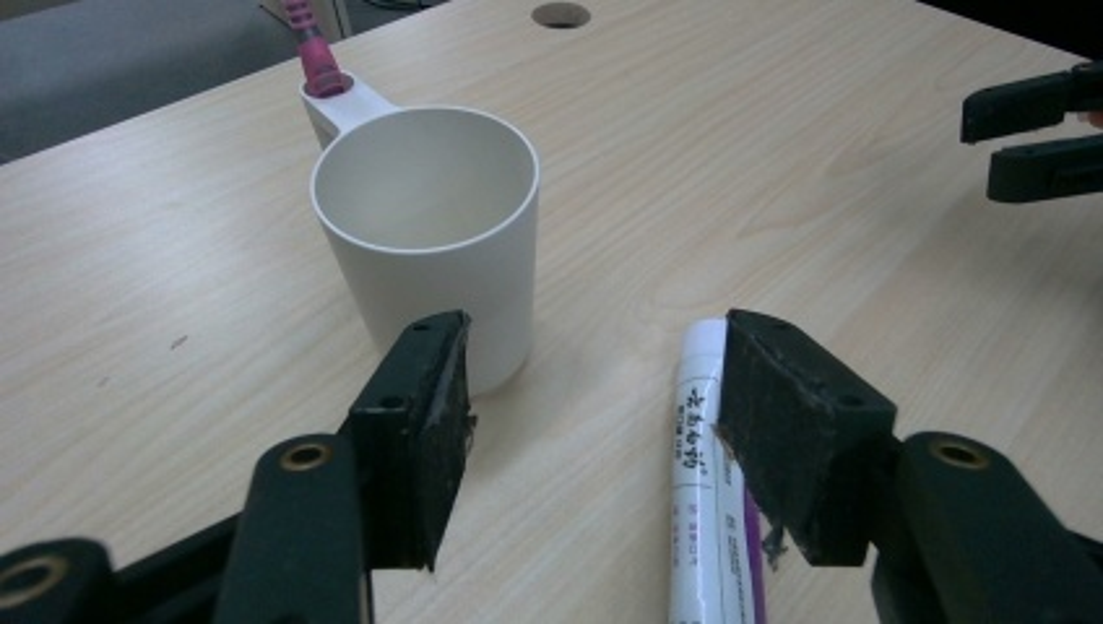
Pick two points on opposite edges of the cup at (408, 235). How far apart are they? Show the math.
True size ≈ 6.4 cm
Edges: (329, 235), (534, 235)
Apparent size = 534 - 329 = 205 px
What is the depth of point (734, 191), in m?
0.333
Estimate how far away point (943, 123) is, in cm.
37.7
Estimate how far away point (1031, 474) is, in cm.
22.4
